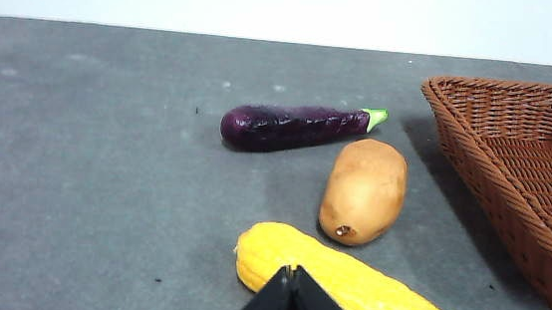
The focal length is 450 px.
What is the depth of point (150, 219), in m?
0.32
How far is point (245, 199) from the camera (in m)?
0.35
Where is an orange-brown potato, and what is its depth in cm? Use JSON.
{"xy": [362, 202], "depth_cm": 29.3}
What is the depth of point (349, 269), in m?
0.24
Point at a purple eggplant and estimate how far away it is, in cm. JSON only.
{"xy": [249, 128], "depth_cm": 39.5}
